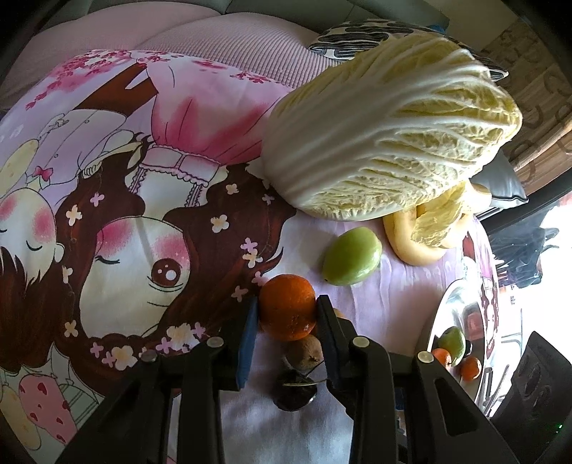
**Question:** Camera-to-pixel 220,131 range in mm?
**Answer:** 173 mm

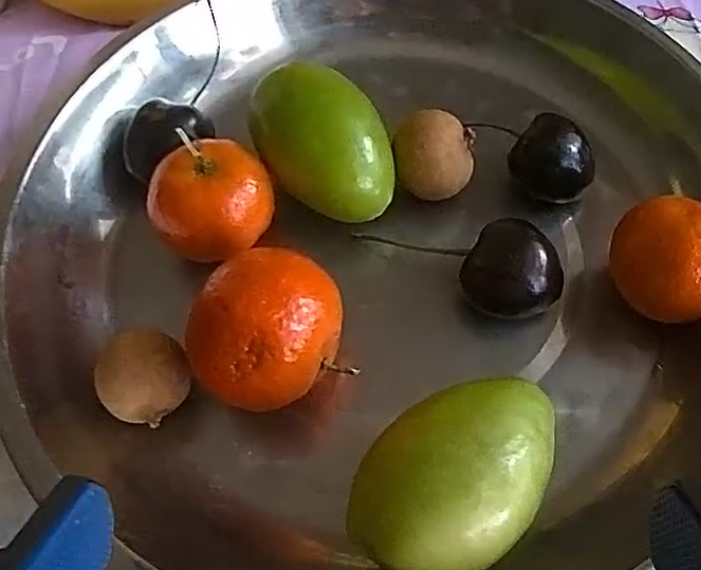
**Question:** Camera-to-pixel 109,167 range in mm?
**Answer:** 203 mm

